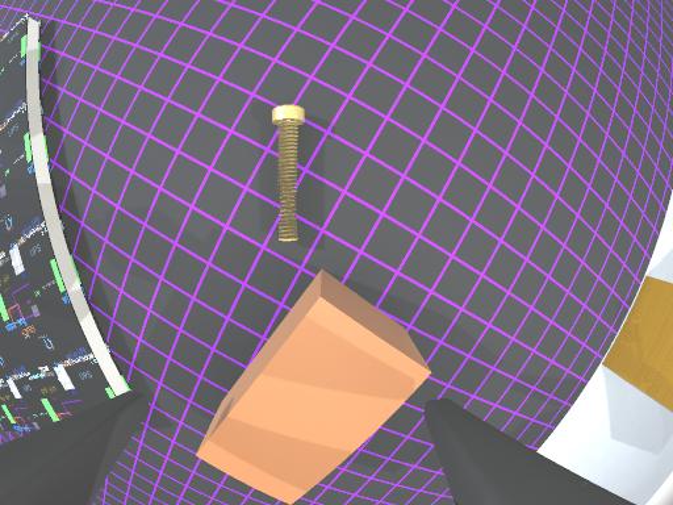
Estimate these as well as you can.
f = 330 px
- Depth of the block at pixel <313, 392> from the viewer? Measure in cm. Number only.
= 9.8
- Distance of the bolt at pixel <288, 166> from camera < 4.9 centimeters? (Y/N)
= N
- Camera-to-spot at pixel <443, 391> range? Measure in cm. Number only.
= 14.4
- What depth would a depth sensor at the camera report for the spot at pixel <652, 387>? Measure in cm. Number only.
= 84.6
